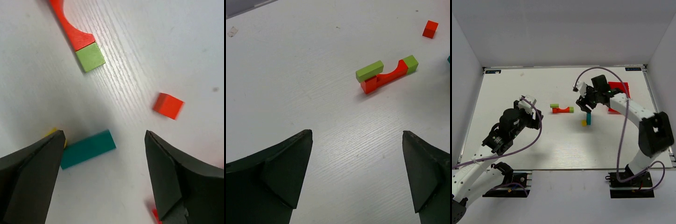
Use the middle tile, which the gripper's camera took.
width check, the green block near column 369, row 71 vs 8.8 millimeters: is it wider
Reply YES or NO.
YES
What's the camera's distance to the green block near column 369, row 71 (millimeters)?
320 millimeters
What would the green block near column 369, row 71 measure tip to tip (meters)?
0.053 meters
